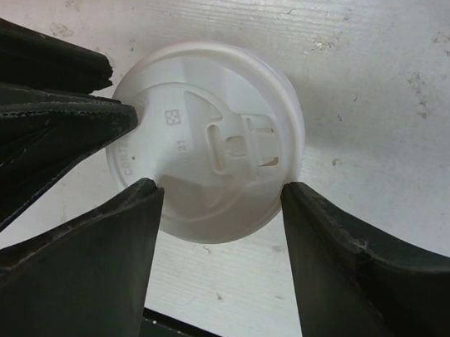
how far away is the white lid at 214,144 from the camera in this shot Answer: 5.7 inches
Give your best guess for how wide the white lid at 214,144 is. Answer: 2.8 inches
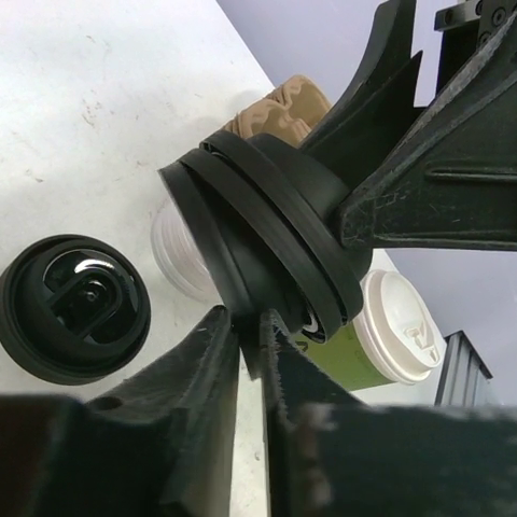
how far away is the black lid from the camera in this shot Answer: 10.1 inches
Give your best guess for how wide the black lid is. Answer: 3.3 inches
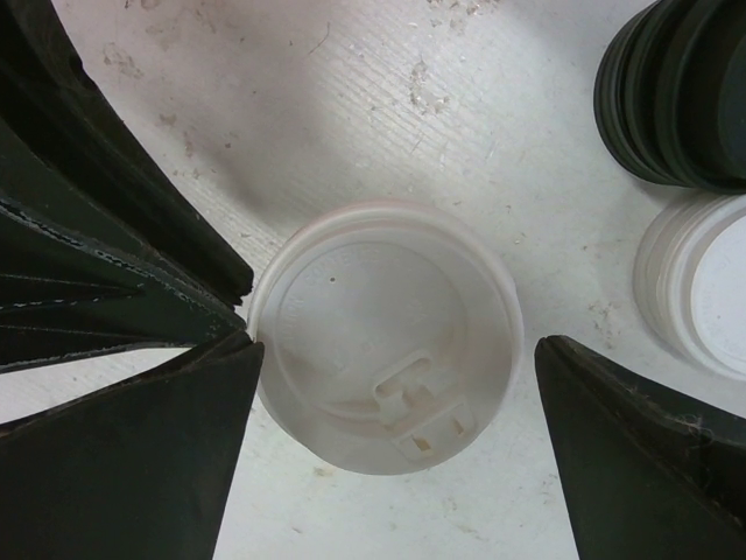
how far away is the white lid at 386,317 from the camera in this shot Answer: 6.0 inches
